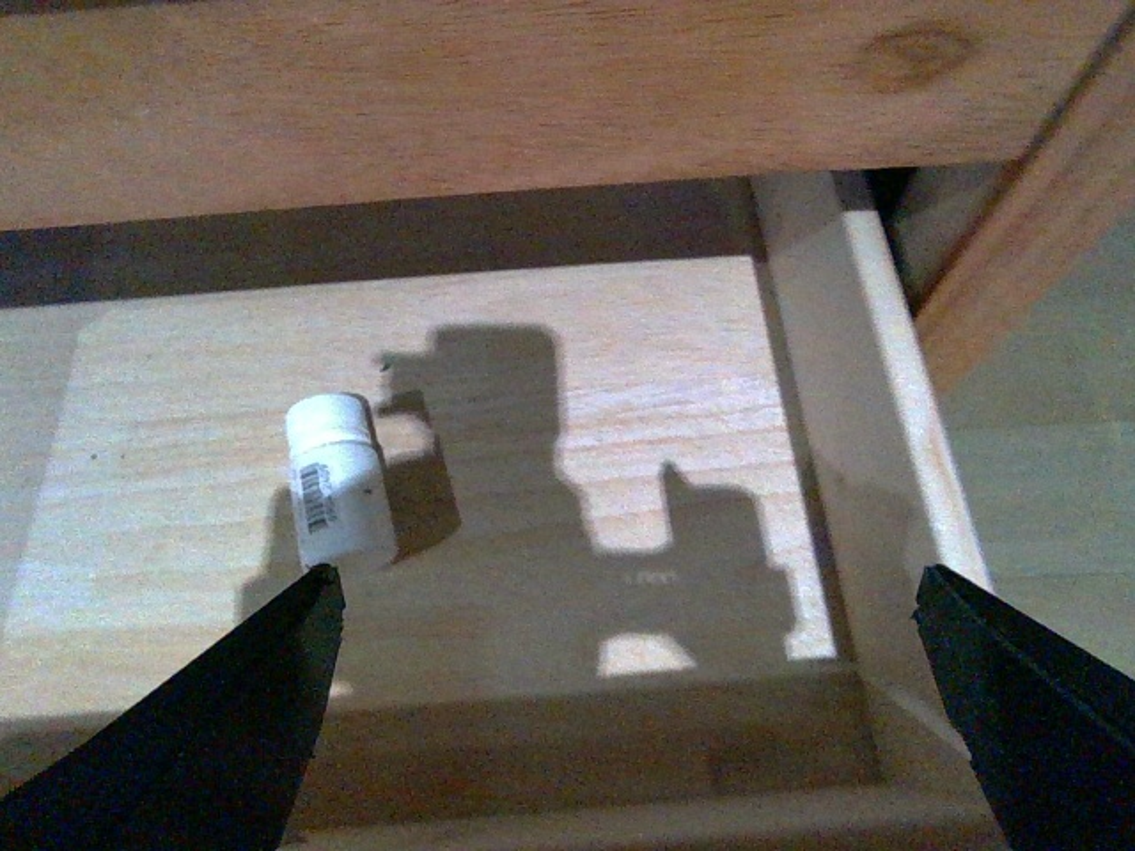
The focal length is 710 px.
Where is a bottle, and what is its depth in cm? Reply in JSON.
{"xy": [341, 506], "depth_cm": 22.0}
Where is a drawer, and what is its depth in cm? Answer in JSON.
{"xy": [676, 491], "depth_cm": 24.9}
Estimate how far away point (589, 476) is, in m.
0.252
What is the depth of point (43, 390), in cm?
27.1
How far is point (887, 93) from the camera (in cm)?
13.8
